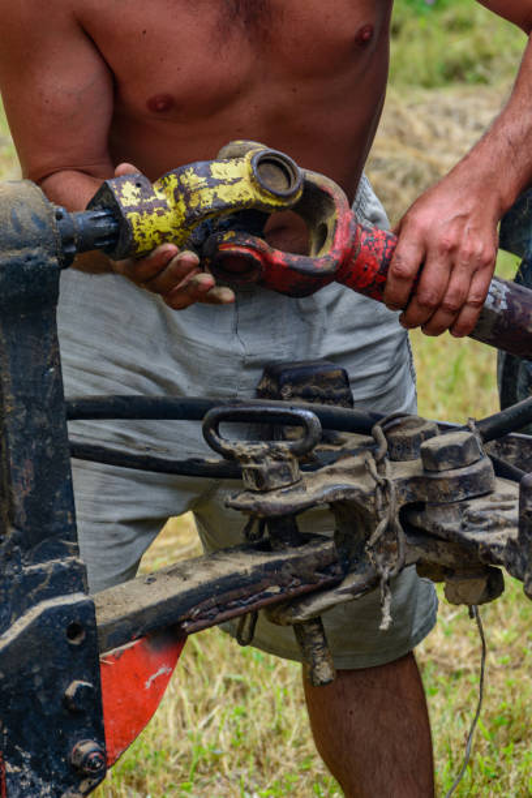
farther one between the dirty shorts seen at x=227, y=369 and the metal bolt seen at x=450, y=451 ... dirty shorts
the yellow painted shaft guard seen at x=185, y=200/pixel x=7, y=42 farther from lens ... pixel x=7, y=42
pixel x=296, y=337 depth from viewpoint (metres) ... 1.84
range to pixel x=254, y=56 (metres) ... 1.73
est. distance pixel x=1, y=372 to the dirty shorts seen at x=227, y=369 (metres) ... 0.54
